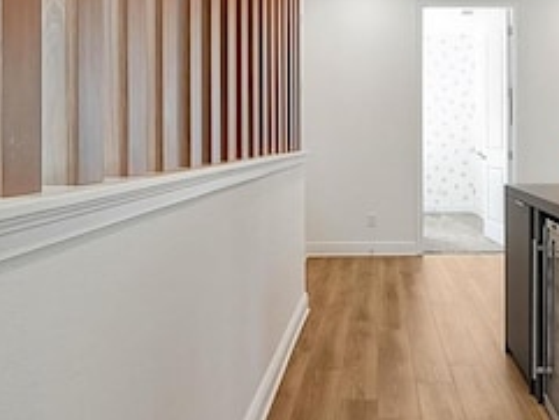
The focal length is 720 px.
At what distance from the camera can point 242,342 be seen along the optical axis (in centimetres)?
243

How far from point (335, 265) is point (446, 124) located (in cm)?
394

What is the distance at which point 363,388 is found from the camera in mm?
3061

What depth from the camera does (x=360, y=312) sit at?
439 cm

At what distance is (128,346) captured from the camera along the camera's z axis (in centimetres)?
140

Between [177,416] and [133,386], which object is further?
[177,416]

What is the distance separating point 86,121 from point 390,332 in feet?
9.55

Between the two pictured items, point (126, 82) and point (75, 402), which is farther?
point (126, 82)

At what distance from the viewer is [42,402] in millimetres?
1070

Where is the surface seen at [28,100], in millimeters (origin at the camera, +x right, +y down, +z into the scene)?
(-330, -152, 1035)

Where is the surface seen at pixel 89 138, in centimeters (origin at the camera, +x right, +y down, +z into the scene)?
(-31, -12, 126)

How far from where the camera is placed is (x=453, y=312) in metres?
4.29

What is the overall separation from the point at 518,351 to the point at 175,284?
2007 mm

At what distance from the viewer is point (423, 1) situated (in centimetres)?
609

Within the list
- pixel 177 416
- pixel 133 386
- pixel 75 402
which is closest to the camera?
pixel 75 402

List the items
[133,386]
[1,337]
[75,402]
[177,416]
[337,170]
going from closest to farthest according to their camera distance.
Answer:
[1,337] → [75,402] → [133,386] → [177,416] → [337,170]

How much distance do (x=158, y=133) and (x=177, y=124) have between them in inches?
5.8

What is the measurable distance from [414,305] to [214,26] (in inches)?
110

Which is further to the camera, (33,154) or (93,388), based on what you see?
(93,388)

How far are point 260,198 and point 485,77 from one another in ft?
18.0

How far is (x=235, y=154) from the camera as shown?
2.47 m

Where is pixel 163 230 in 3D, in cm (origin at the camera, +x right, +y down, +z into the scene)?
(-23, 4, 160)

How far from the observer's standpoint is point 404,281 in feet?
17.1
